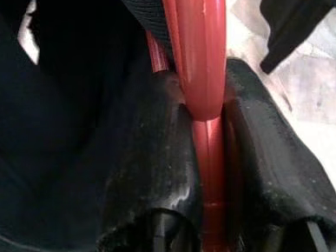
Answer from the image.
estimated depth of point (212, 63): 6.1 centimetres.
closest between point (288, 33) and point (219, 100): Point (219, 100).
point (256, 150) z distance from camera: 6.0 centimetres.
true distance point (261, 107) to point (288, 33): 106.8 centimetres.
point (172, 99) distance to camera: 6.9 centimetres.
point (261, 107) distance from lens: 6.8 centimetres.
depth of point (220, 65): 6.2 centimetres.
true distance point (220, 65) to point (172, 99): 1.2 centimetres.
